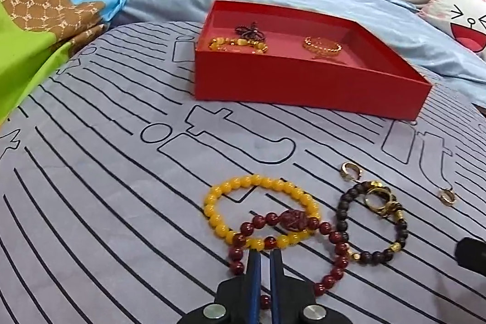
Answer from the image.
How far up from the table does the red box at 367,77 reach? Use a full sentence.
As it sits, the red box at 367,77 is 2.0 inches tall.

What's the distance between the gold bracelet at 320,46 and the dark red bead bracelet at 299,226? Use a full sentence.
A straight line from the gold bracelet at 320,46 to the dark red bead bracelet at 299,226 would be 13.5 inches long.

